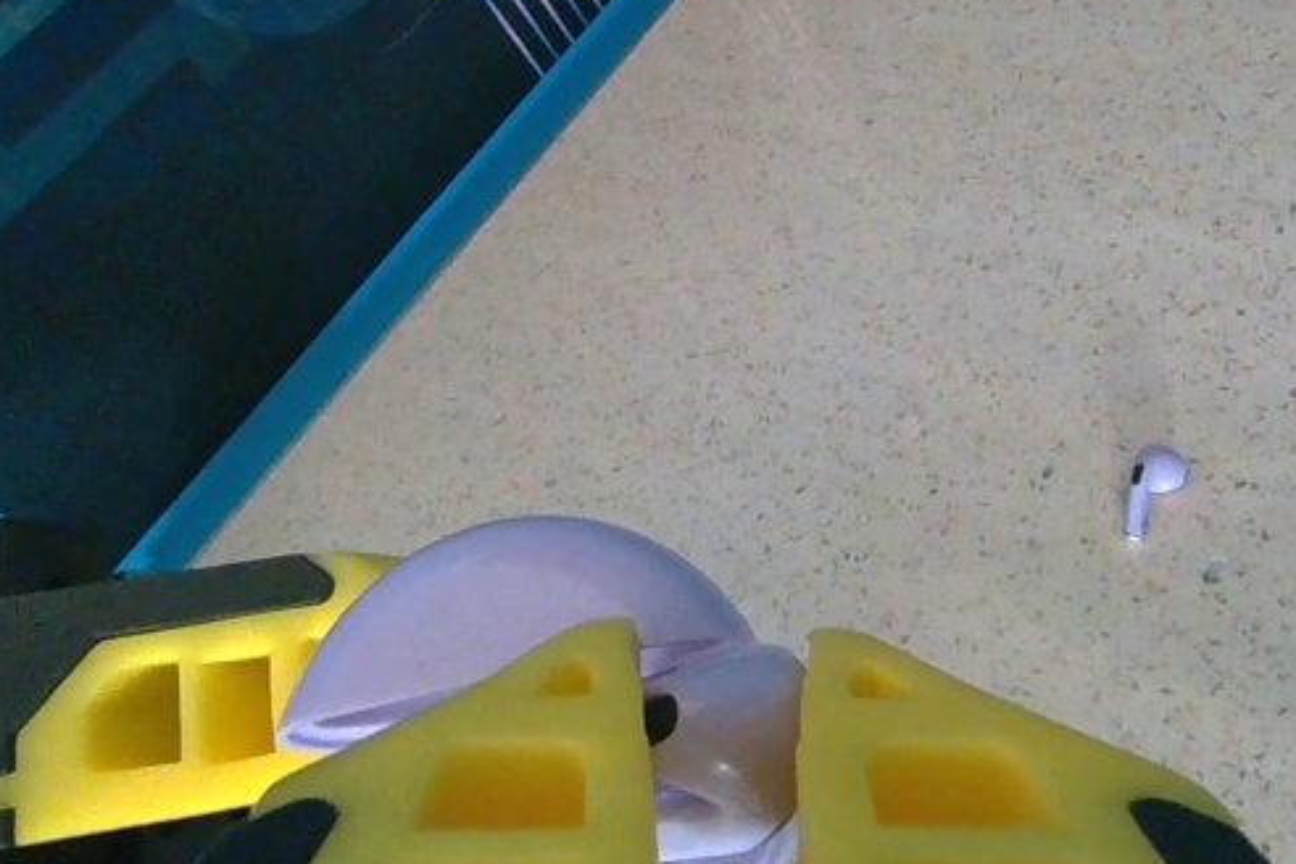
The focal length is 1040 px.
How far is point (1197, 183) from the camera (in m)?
0.418
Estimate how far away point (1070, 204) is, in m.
0.441
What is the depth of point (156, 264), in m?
0.592
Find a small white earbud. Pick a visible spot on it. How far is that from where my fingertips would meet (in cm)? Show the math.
Where the fingertips would meet: at (727, 691), depth ~ 9.3 cm
Small white earbud: at (1162, 470), depth ~ 33.5 cm
Forward = object depth - fingertip depth = 33.5 - 9.3 = 24.2 cm
Right of the fingertips ~ 14.6 cm
Down from the fingertips ~ 1.8 cm
Straight-line distance = sqrt(forward**2 + right**2 + down**2) = sqrt(24.2**2 + 14.6**2 + 1.8**2) = 28.3 cm
